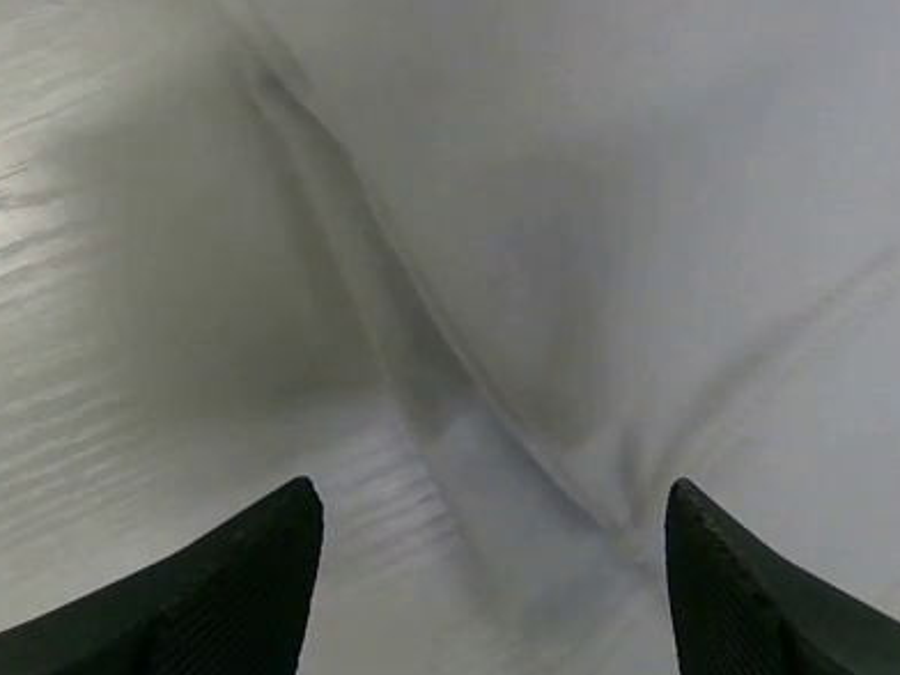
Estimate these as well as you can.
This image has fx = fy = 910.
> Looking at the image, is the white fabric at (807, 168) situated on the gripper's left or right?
I'm going with right.
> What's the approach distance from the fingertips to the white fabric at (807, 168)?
Roughly 70 millimeters.
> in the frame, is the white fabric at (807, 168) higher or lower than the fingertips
In the frame, the white fabric at (807, 168) appears higher than the fingertips.
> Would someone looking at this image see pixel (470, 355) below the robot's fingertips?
No.
